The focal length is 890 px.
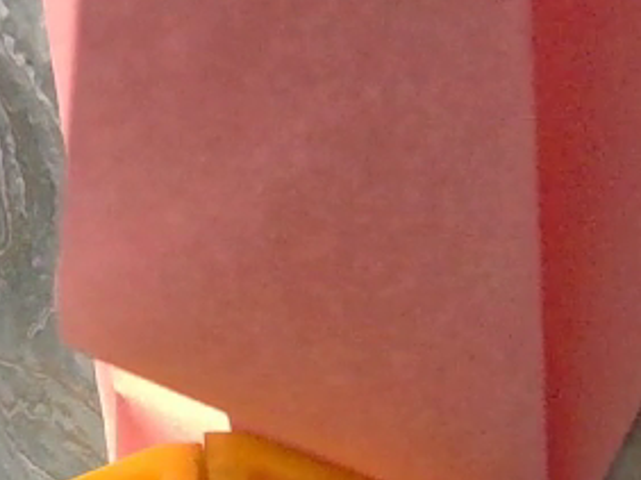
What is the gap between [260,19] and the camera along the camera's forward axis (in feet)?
0.232

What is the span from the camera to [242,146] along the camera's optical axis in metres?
0.079

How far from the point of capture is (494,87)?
6.3 cm

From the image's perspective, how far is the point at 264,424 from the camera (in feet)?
0.287

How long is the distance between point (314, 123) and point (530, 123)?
18 mm

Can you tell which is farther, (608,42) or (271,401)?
(271,401)

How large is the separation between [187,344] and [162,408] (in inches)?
0.60

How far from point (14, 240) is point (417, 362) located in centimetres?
7.1

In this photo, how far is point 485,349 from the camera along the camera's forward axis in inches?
2.72

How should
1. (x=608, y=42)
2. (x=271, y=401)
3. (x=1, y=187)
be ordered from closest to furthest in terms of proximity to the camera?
(x=608, y=42)
(x=271, y=401)
(x=1, y=187)

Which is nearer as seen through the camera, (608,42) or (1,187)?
(608,42)

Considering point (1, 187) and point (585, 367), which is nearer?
point (585, 367)

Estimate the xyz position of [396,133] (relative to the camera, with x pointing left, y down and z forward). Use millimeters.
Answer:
(-6, -8, 68)

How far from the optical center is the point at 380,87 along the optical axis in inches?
2.65

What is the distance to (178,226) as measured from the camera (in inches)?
3.51

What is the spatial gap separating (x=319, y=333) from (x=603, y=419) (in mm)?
24

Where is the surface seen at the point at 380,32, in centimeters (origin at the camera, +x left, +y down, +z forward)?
(-0.4, -1.5, 6.5)

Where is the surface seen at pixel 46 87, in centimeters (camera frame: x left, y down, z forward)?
(3.3, -1.9, 10.4)

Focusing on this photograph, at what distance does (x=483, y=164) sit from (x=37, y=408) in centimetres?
9.1

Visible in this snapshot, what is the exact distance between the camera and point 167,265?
0.303 ft

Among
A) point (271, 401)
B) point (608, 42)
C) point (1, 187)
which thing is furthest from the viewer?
point (1, 187)

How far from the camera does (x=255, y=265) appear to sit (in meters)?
0.083

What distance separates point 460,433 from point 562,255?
18mm
